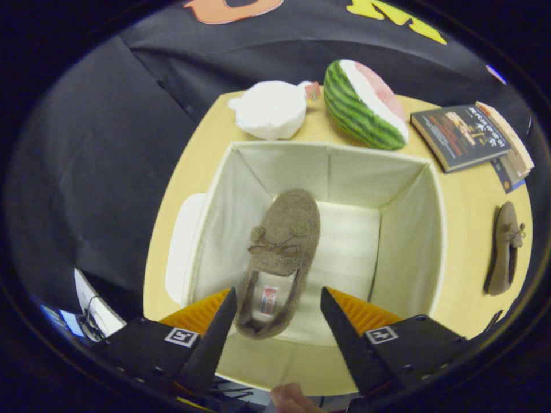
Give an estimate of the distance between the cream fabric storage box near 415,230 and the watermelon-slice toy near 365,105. 0.231 m
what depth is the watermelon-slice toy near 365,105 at 0.228 m
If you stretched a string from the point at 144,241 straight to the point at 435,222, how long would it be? 1.071 m
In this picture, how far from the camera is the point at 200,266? 0.144 m
